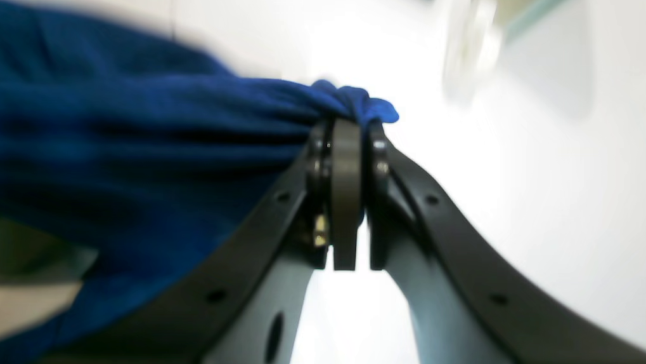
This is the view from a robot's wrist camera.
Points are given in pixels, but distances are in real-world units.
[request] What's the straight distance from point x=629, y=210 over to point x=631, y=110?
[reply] 5.6 inches
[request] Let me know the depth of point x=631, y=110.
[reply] 17.2 inches
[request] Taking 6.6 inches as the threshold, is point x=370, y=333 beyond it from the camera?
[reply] yes
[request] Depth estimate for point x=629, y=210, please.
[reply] 16.3 inches
